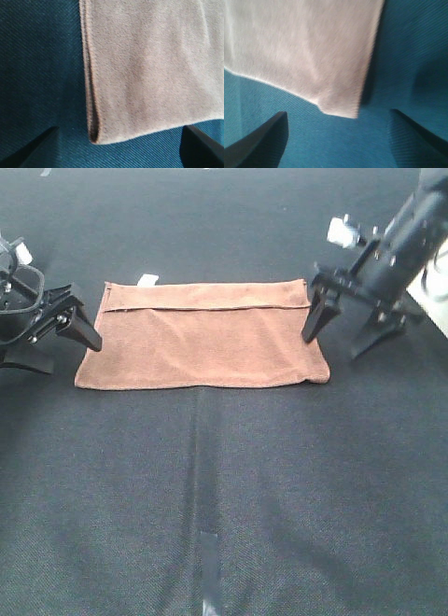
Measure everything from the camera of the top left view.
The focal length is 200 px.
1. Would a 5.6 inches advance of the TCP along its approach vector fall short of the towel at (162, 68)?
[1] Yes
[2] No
2
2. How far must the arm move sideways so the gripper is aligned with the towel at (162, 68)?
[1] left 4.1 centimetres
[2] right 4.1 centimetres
2
